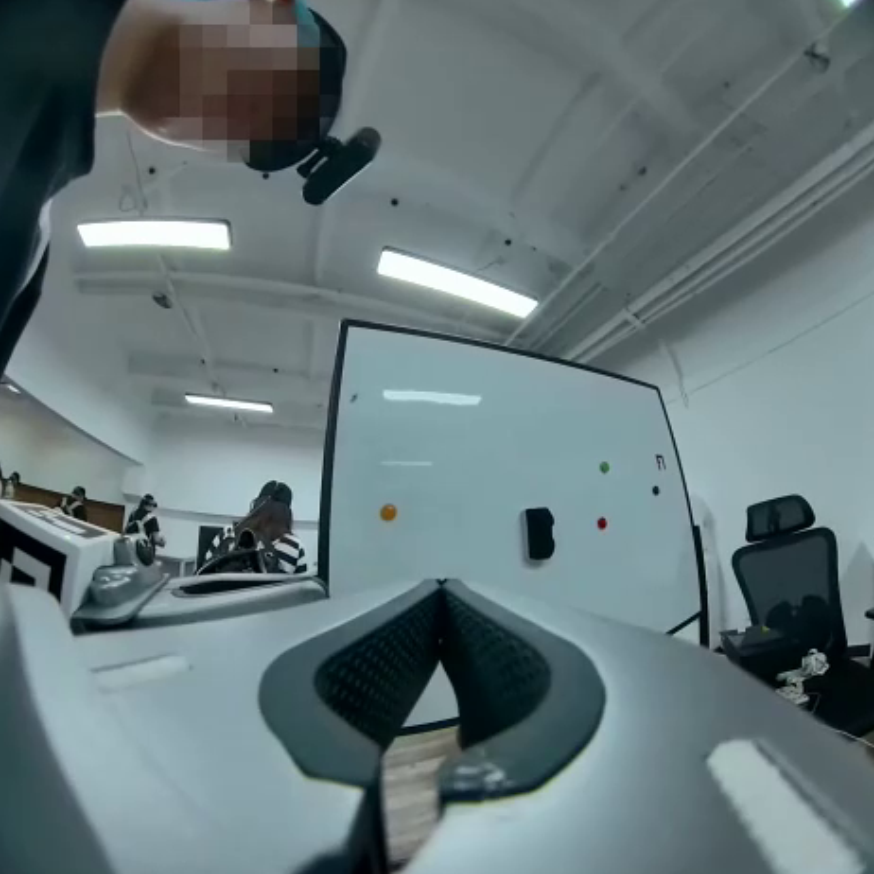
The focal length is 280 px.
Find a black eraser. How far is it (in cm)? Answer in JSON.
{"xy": [538, 530], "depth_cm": 61.4}
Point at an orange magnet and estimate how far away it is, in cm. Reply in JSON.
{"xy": [388, 515], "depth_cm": 55.9}
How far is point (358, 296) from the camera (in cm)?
285.1
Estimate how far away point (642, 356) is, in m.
2.548
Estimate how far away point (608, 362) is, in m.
3.028
